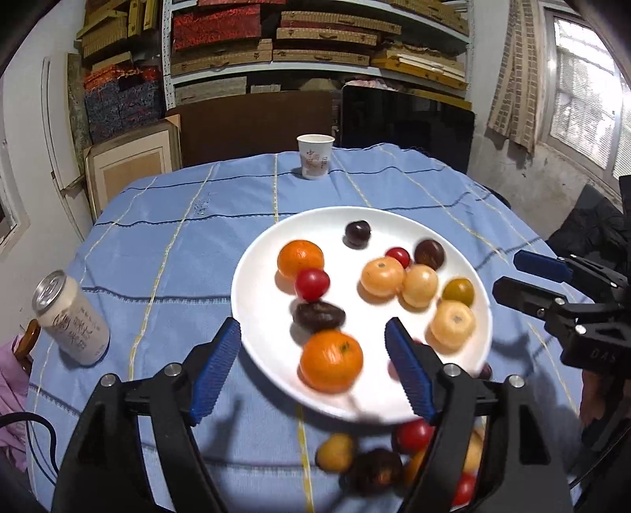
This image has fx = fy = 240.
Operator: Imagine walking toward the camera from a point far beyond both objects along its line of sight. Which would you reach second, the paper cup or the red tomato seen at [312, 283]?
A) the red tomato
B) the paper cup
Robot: A
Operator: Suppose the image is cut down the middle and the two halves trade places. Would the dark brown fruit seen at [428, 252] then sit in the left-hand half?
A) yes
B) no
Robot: A
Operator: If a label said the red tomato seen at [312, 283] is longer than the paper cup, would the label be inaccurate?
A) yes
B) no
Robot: A
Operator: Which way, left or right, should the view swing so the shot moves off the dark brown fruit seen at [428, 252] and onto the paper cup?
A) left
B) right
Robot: A
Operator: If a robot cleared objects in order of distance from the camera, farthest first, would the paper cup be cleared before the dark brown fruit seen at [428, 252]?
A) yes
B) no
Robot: A
